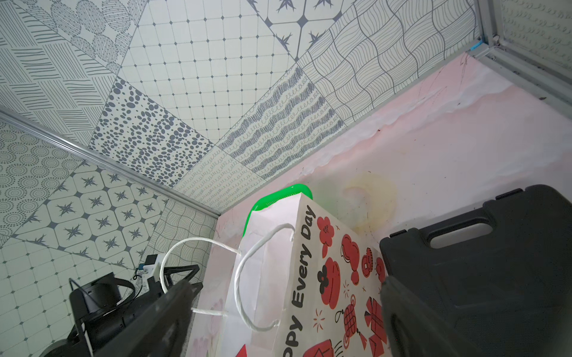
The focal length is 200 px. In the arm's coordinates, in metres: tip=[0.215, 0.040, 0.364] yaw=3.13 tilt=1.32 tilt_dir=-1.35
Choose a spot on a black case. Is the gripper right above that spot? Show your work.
Black case: pixel (493, 281)
Where the gripper would land: (456, 351)
Gap right in the picture ≈ 0.080 m
Gap up in the picture ≈ 0.054 m
Picture right, in the arm's axes = (cos(yaw), sin(yaw)) = (cos(3.13), sin(3.13)) = (-1.000, 0.012)
Picture up, in the arm's axes = (-sin(yaw), cos(yaw)) = (-0.012, -1.000)
Move = gap right * picture right + gap up * picture up = 0.080 * (-1.000, 0.012) + 0.054 * (-0.012, -1.000) = (-0.081, -0.053) m
New position = tip + move = (0.215, 0.040) + (-0.081, -0.053) = (0.134, -0.013) m
Length of the move = sqrt((-0.081)^2 + (-0.053)^2) = 0.097 m
Lined up (within 0.02 m)? 0.097 >= 0.02, so no
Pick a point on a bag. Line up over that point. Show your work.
Bag: pixel (310, 281)
Where the gripper would land: (456, 351)
Gap right in the picture ≈ -0.080 m
Gap up in the picture ≈ 0.050 m
Picture right, in the arm's axes = (cos(yaw), sin(yaw)) = (cos(3.13), sin(3.13)) = (-1.000, 0.012)
Picture up, in the arm's axes = (-sin(yaw), cos(yaw)) = (-0.012, -1.000)
Move = gap right * picture right + gap up * picture up = -0.080 * (-1.000, 0.012) + 0.050 * (-0.012, -1.000) = (0.079, -0.051) m
New position = tip + move = (0.215, 0.040) + (0.079, -0.051) = (0.294, -0.011) m
Length of the move = sqrt(0.079^2 + (-0.051)^2) = 0.094 m
Lined up to begin with (within 0.02 m)? 0.094 >= 0.02, so no
